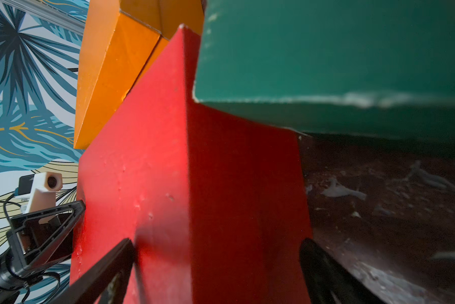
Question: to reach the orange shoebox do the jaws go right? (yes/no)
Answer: no

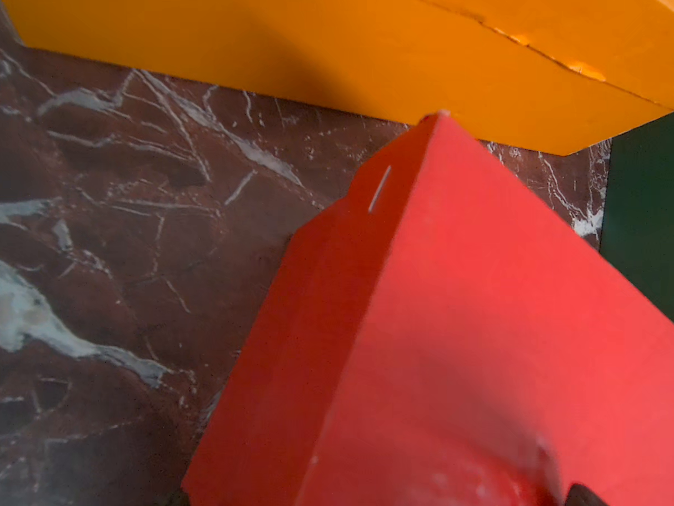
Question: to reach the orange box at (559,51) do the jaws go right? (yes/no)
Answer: yes

